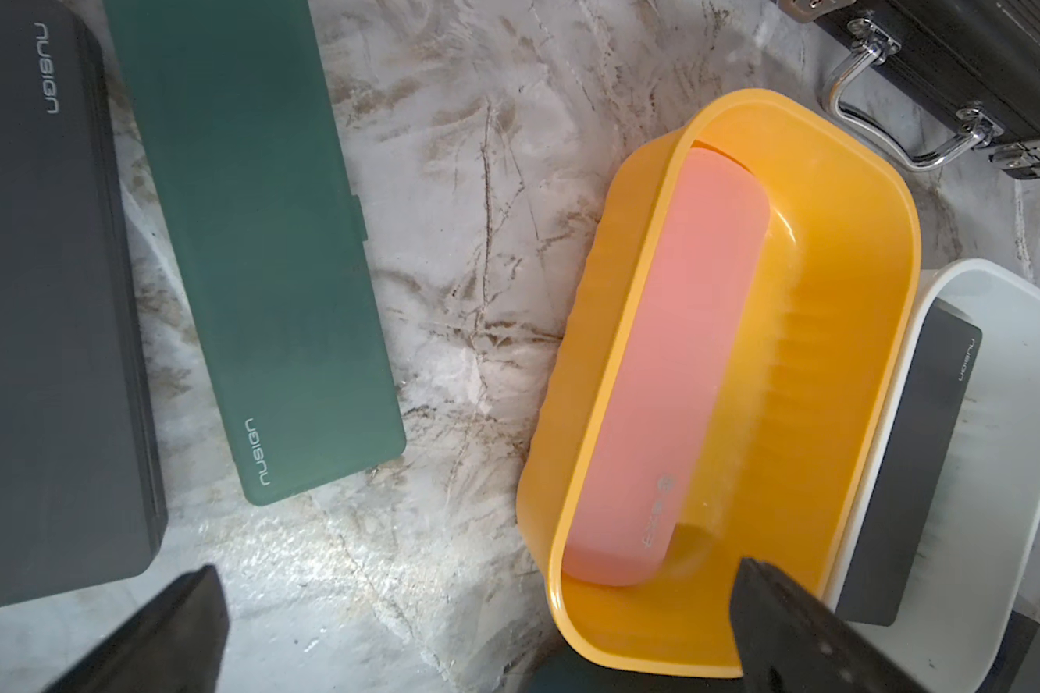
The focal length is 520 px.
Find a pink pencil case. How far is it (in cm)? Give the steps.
Location: (667, 386)
Edges: (606, 584), (735, 162)
Size in pixels = √((735 − 606)² + (584 − 162)²) = 441 px
Physical size ≈ 21.5 cm
Depth = focal length × physical size / size in pixels = 520 × 21.5 / 441 = 25.4 cm
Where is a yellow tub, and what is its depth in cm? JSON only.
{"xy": [838, 263], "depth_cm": 29.5}
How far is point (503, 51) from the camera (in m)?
0.252
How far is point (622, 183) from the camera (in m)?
0.255
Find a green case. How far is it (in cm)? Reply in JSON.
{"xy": [208, 12], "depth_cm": 19.0}
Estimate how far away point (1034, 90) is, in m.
0.291
